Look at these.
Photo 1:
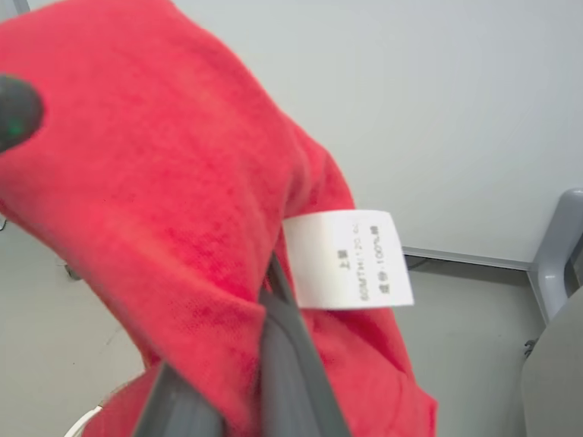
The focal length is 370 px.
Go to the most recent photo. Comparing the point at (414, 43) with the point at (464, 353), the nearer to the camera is the point at (414, 43).
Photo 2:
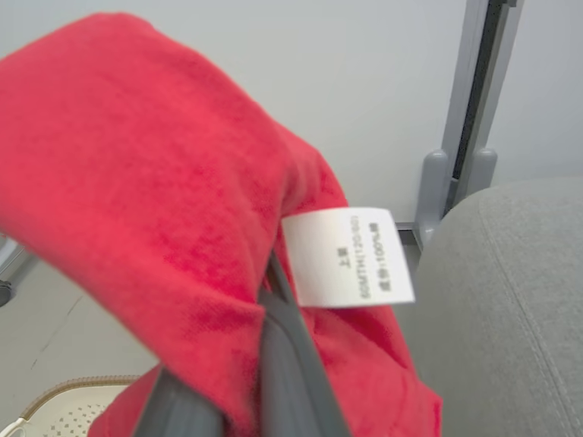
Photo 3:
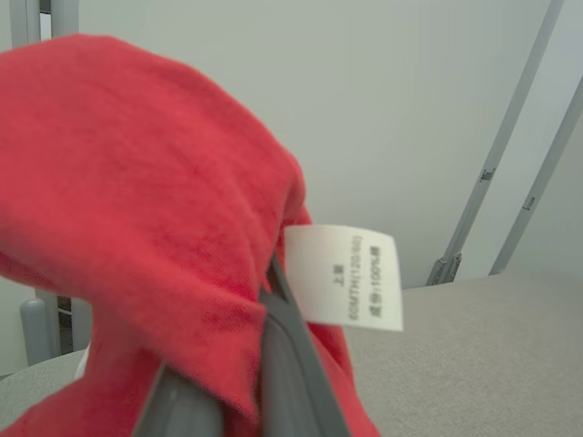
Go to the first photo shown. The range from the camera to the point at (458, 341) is 66.7 cm.
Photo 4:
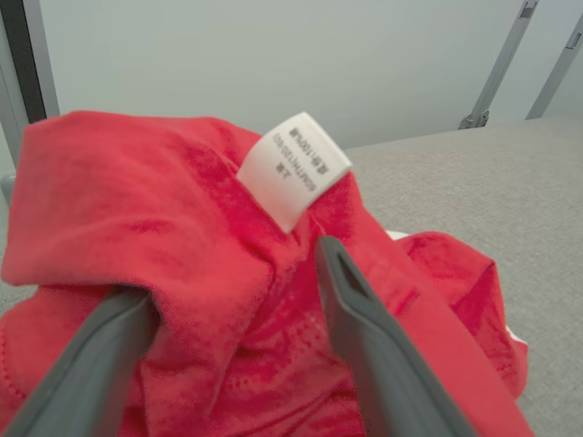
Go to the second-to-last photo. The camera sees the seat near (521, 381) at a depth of 47.5 cm.
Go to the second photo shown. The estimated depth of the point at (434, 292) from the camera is 42.2 cm.
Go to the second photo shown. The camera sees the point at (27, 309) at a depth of 73.7 cm.
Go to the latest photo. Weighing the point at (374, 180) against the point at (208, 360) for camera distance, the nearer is the point at (208, 360).
